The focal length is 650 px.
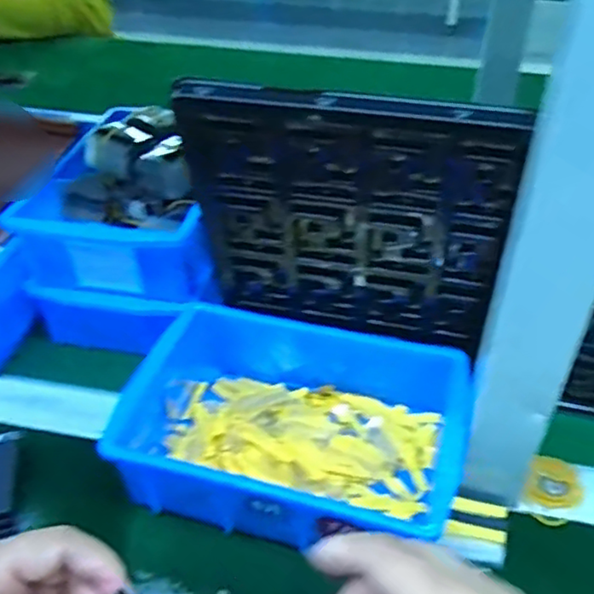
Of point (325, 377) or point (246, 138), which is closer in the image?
point (246, 138)

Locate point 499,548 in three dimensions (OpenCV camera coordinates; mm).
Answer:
(118, 145, 374)

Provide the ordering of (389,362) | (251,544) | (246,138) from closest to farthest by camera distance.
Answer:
1. (246,138)
2. (251,544)
3. (389,362)

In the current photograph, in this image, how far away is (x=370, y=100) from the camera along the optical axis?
31.4cm

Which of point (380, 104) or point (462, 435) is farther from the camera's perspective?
point (462, 435)

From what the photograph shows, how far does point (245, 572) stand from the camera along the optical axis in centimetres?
37.8

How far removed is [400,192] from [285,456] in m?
0.18

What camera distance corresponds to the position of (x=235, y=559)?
0.39 meters

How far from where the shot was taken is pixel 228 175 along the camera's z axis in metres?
0.37

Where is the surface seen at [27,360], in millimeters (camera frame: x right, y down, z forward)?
(-213, 51, 523)

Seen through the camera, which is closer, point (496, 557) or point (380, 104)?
point (380, 104)

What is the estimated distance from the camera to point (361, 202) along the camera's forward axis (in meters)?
0.36

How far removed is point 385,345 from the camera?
17.73 inches

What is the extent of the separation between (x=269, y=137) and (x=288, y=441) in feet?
0.65

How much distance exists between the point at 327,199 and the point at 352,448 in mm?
167

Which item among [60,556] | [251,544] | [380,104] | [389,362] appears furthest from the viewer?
[389,362]

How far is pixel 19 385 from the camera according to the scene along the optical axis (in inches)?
19.58

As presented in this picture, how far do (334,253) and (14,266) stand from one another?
10.15 inches

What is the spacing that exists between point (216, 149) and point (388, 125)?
0.10 m

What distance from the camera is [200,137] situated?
354 mm

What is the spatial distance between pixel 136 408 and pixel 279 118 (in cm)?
19.4

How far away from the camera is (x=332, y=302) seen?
1.459 ft

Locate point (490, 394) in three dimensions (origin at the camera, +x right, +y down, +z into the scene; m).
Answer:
(0.107, 0.054, 0.356)
